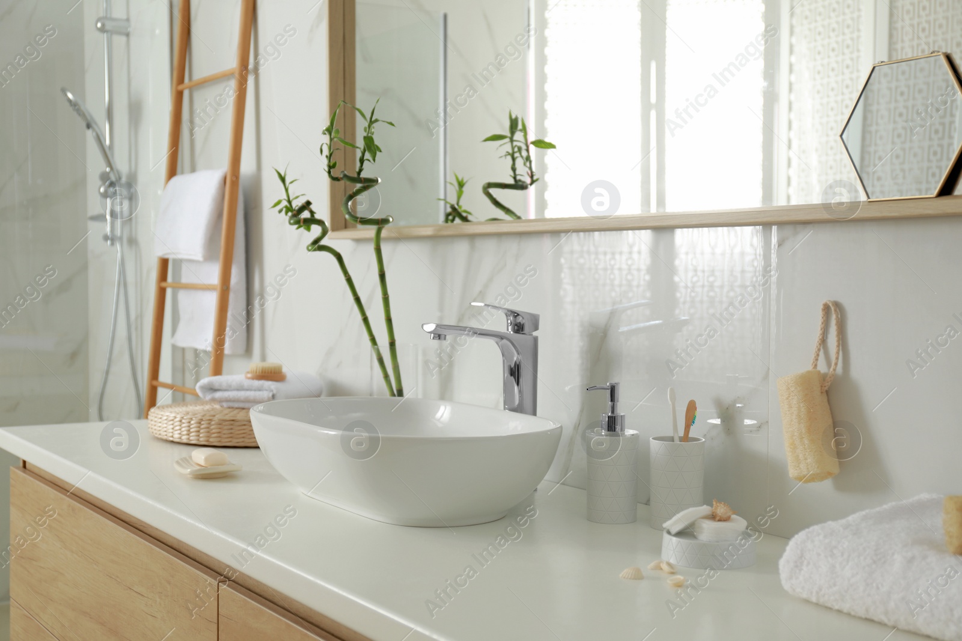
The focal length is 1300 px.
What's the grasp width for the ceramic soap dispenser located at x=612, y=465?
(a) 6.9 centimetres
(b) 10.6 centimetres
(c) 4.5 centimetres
a
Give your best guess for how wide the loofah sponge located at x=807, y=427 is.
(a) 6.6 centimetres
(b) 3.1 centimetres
a
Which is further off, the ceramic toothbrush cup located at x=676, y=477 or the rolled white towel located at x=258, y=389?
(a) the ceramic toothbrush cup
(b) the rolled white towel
b
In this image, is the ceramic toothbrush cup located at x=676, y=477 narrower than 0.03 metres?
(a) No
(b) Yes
a
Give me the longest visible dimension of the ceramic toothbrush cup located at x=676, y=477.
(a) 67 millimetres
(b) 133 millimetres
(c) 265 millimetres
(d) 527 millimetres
b
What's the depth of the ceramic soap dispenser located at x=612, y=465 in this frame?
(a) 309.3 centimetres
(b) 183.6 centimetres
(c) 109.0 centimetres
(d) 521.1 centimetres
b
